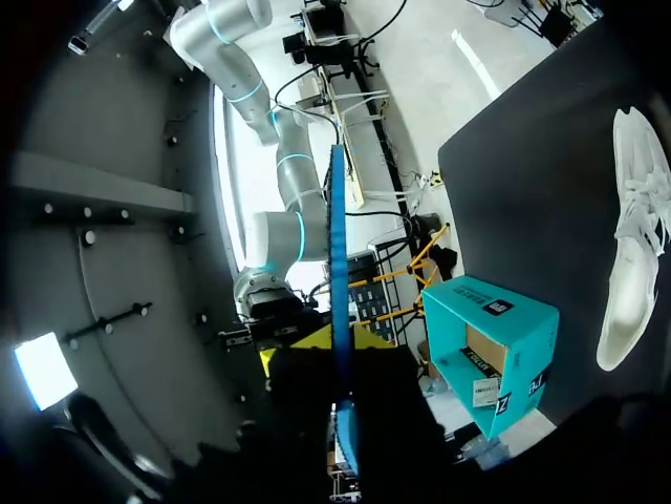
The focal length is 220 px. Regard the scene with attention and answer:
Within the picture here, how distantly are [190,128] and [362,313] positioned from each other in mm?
4031

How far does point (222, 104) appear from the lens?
8.913 feet

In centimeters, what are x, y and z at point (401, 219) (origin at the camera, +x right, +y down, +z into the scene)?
(87.5, -38.7, 311.2)

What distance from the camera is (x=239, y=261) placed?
9.417ft

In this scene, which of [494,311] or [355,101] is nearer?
[494,311]

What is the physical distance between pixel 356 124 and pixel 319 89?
0.836m

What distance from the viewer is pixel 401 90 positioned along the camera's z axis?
1.995m

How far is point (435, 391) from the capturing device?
2.403 metres

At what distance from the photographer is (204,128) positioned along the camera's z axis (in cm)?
276.5

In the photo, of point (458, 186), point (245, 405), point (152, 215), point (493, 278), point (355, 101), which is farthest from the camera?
point (245, 405)

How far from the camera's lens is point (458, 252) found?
2.005m

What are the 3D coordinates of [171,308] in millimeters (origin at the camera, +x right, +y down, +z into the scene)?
(-2274, 826, 2240)

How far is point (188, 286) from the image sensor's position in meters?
2.702

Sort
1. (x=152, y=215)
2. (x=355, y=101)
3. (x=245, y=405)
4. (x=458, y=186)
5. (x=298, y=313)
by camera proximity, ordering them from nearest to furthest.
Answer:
(x=298, y=313), (x=458, y=186), (x=152, y=215), (x=355, y=101), (x=245, y=405)

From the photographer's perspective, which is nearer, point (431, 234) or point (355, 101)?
point (431, 234)

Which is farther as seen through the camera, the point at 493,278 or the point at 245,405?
the point at 245,405

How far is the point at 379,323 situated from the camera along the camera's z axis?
2.733m

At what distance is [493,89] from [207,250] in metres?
3.762

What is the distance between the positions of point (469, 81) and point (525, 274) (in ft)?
4.669

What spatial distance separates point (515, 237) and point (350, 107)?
287.5cm

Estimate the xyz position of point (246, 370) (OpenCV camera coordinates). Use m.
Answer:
(-1.559, 2.050, 3.021)

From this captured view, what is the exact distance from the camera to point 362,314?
276.0 centimetres

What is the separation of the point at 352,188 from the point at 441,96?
170.6 cm
